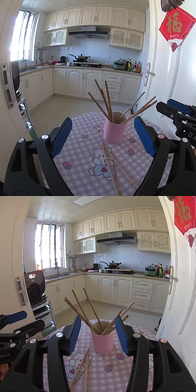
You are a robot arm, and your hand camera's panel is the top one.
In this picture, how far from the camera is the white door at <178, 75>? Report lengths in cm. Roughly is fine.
I'd estimate 41 cm.
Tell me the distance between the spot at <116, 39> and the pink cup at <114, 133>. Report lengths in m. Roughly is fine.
About 2.00 m.
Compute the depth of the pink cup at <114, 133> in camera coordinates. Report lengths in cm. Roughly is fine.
About 31 cm from the camera.
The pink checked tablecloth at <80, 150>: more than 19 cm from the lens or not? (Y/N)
Y
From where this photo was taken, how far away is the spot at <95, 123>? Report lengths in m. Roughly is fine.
It's 0.45 m away.
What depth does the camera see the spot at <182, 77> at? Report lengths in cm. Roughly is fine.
Approximately 37 cm.
